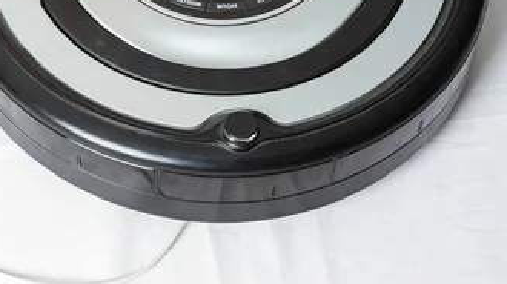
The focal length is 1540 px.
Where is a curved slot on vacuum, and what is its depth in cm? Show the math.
Location: (229, 79)
Edge pixels: (79, 48), (389, 23)
Apparent size = √((389 - 79)² + (48 - 23)²) = 311 px
True size ≈ 19.6 cm
Depth = focal length × true size / apparent size = 1540 × 19.6 / 311 = 97.1 cm
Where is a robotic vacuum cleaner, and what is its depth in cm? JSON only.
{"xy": [231, 11], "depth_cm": 98.6}
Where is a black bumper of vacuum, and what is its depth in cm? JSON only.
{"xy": [212, 146], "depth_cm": 91.8}
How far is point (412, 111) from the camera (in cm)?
94.9
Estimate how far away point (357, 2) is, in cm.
99.7
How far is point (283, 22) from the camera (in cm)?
98.2
